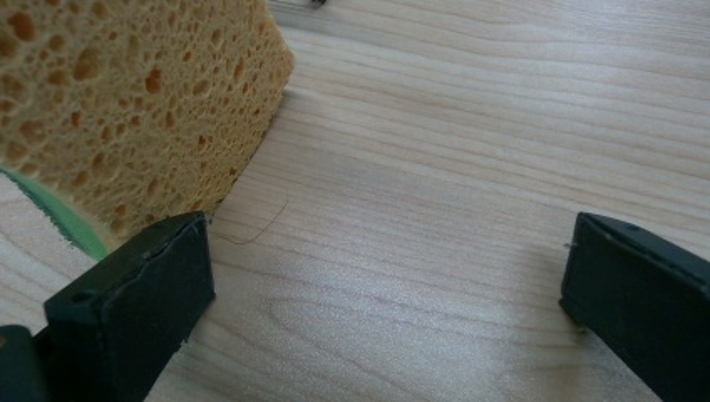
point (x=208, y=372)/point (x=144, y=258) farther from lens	point (x=208, y=372)
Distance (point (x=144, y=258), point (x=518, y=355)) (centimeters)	8.5
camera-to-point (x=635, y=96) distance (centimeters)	12.4
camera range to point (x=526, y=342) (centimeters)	9.0
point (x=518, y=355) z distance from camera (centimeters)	8.8
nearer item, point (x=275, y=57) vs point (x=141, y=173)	point (x=141, y=173)
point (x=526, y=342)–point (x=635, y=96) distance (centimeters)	9.6
